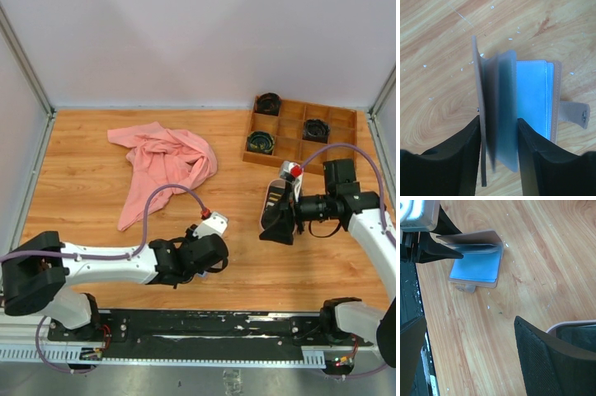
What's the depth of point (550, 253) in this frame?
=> Point (550, 253) sits about 31.7 centimetres away.
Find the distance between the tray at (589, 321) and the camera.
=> Somewhere near 23.6 centimetres.
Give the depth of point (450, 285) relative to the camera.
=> Somewhere near 35.7 centimetres.
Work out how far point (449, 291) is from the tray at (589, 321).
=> About 24.9 centimetres, straight-line.
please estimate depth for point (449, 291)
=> About 35.4 centimetres.
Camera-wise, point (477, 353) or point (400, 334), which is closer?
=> Point (400, 334), it seems.
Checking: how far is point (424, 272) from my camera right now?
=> Maybe 38.4 centimetres.
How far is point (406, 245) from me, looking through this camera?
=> 19.3 centimetres, roughly.
